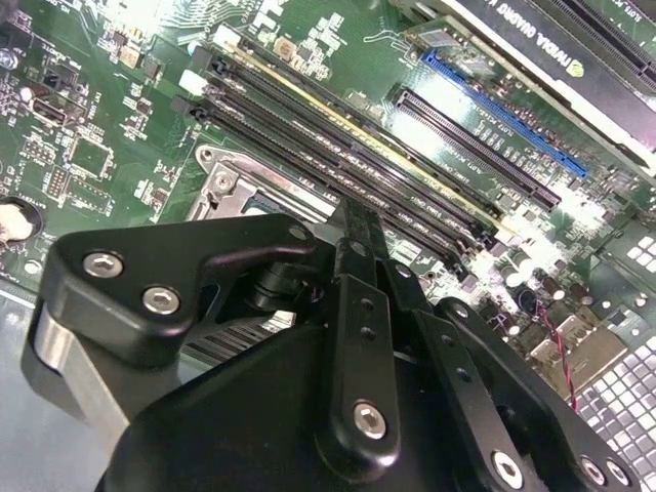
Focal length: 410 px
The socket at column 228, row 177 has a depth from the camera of 18.5 centimeters.
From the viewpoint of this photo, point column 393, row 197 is 19.4 centimeters away.
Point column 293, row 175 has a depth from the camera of 19.0 centimeters.
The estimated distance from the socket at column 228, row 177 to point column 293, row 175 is 3.0 centimeters.
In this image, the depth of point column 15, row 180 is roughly 19.3 centimeters.
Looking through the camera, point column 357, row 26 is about 16.3 centimeters away.
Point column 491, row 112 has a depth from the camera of 17.7 centimeters.
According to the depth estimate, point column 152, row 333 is 6.6 centimeters from the camera.
